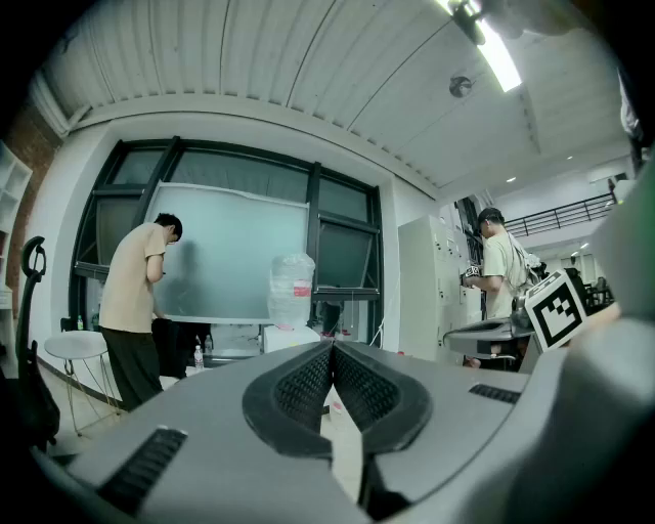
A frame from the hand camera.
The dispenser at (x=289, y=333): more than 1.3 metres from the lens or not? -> no
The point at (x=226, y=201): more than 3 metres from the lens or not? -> no
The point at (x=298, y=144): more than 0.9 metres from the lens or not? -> yes
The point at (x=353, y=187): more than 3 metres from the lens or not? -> no
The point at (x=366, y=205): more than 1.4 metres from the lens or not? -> yes
